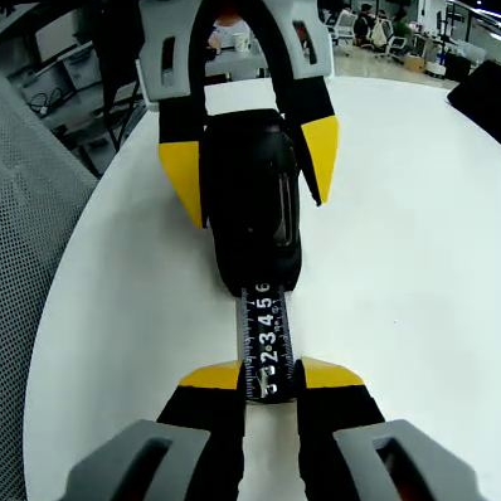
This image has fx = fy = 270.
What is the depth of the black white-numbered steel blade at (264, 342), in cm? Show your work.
Physical size ≈ 2.2 cm
Endpoints: (243, 344), (290, 341)
Size in pixels = √((290 − 243)² + (344 − 341)²) = 47 px
Depth = focal length × physical size ÷ size in pixels = 270 × 2.2 ÷ 47 = 12.6 cm
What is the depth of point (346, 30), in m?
3.479
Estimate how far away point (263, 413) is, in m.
0.107
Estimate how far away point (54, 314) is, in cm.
14.4
